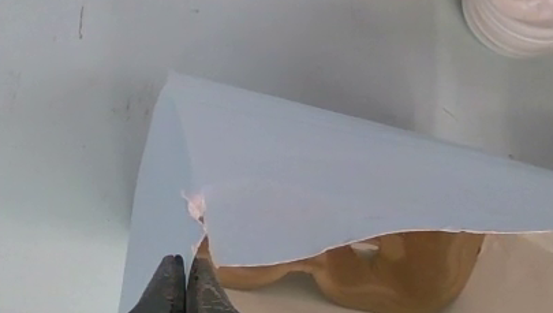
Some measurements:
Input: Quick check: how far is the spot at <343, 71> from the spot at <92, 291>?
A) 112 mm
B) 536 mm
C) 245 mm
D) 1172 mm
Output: C
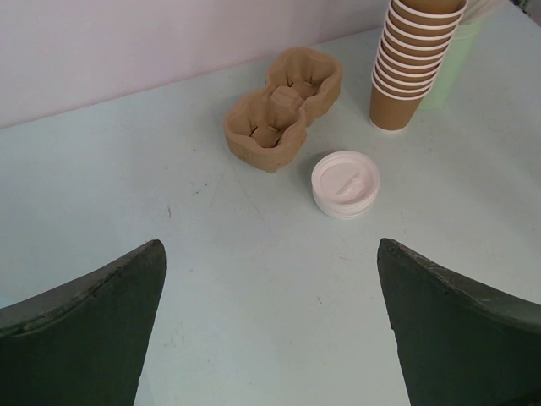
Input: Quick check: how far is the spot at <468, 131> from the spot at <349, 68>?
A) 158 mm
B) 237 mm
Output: B
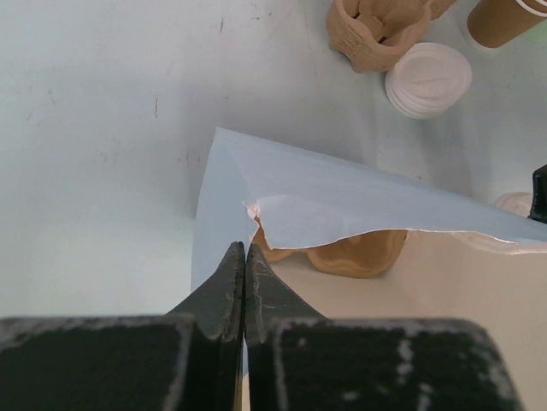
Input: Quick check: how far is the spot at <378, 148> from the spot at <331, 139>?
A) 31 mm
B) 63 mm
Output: B
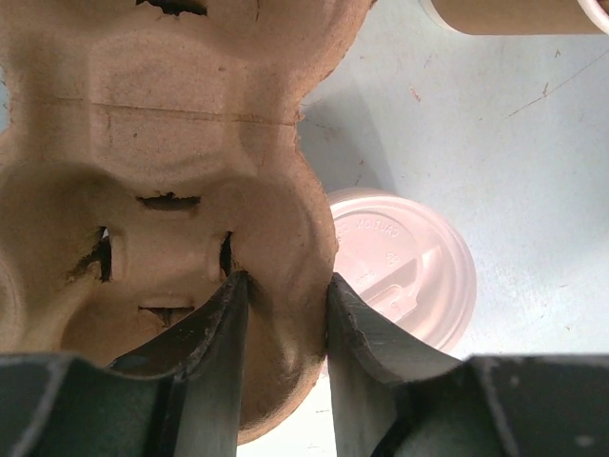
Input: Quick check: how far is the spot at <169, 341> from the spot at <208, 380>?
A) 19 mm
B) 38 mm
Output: A
